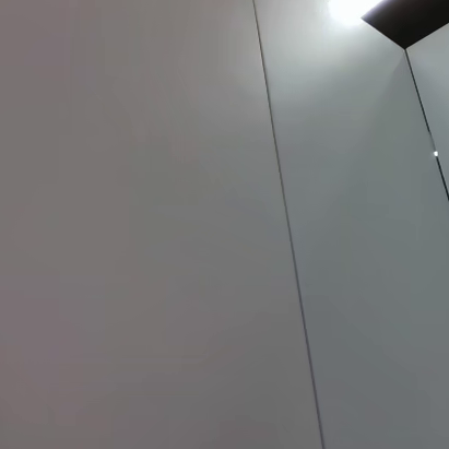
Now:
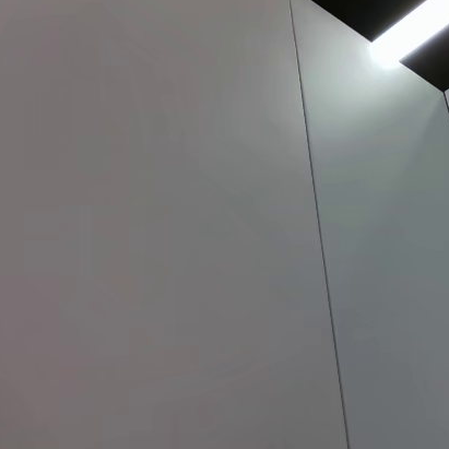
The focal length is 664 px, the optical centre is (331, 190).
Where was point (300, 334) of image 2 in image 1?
[264, 303]
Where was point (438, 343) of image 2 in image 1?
[403, 305]
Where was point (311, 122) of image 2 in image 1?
[271, 84]
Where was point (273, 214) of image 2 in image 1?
[233, 181]
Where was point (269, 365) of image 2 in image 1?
[232, 336]
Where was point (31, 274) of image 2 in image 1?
out of view
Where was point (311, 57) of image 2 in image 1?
[269, 14]
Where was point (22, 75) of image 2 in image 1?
out of view
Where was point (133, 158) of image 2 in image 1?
[81, 125]
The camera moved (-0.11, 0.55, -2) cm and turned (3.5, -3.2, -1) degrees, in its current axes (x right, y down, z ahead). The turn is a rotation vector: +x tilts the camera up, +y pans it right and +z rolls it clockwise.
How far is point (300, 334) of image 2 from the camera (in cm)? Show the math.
In image 1: (264, 303)
Lens distortion: small
Without the rotation = (264, 303) rotated by (-3.5, 3.2, 1) degrees = (298, 344)
Disparity in y = 344 - 334 = 10 px
Pixels from centre = 344 - 190 = 154 px
Depth = (focal length * move down - pixels from centre * move ahead) / disparity = (664 * 0.55 - 154 * (-2)) / 10 = (365.2 - (-308)) / 10 = 673.2 / 10 = 67.3 cm
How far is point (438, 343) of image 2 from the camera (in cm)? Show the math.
In image 1: (403, 305)
Lens distortion: small
Without the rotation = (403, 305) rotated by (-3.5, 3.2, 1) degrees = (440, 350)
Disparity in y = 350 - 343 = 7 px, too small to triangulate
Estimated depth: about 87.2 cm
